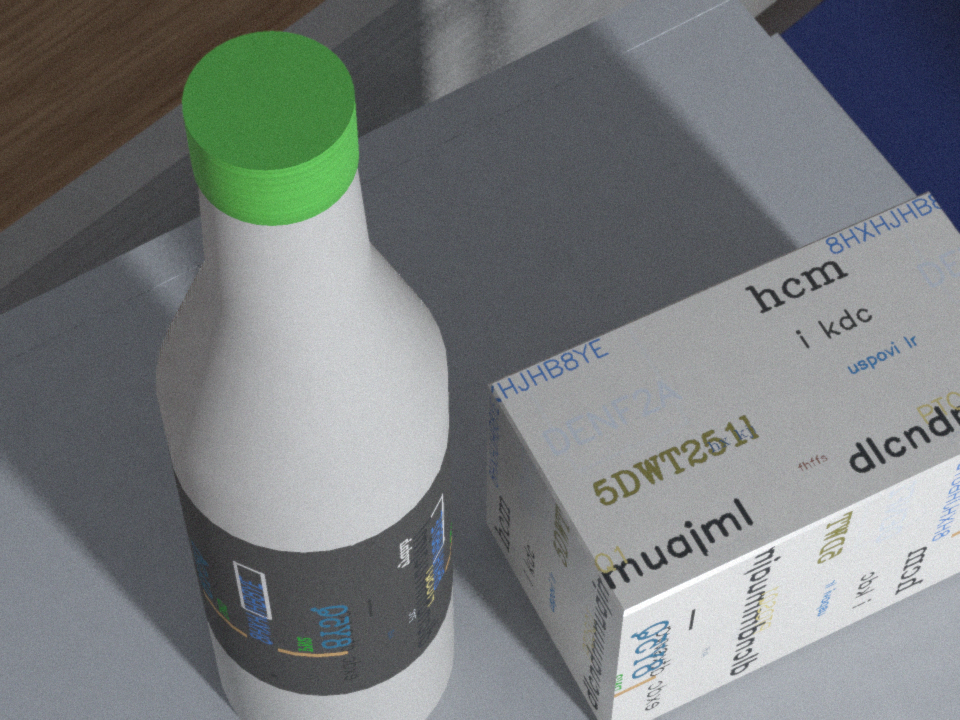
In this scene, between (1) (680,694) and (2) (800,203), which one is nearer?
(1) (680,694)

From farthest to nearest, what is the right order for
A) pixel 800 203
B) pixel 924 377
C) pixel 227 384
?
pixel 800 203 > pixel 924 377 > pixel 227 384

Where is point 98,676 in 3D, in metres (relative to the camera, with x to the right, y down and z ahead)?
(-0.096, 0.080, 0.628)

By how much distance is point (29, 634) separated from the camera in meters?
0.634

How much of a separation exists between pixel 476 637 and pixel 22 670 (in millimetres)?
115

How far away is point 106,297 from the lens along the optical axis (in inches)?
26.97

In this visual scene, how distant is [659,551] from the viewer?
0.564 meters

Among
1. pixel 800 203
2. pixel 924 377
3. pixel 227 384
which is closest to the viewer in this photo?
pixel 227 384

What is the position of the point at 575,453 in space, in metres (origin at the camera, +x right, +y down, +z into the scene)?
(0.022, 0.022, 0.577)

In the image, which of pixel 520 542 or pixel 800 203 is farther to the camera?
pixel 800 203

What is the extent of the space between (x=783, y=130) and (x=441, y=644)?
20.0 cm

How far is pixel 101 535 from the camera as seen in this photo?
648mm

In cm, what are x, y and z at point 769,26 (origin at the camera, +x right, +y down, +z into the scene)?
(14.8, -17.0, 127.6)

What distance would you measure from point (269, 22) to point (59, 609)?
5.725 feet

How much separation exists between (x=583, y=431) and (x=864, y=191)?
163 millimetres

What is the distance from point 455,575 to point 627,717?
6.2 centimetres

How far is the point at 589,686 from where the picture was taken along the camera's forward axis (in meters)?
0.615

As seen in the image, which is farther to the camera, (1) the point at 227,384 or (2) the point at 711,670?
(2) the point at 711,670

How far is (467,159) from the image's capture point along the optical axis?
709 mm

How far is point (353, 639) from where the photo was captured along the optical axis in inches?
21.97

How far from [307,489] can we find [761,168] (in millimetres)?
253

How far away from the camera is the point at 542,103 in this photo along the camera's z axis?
719mm

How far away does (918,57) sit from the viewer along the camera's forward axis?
122.3 centimetres
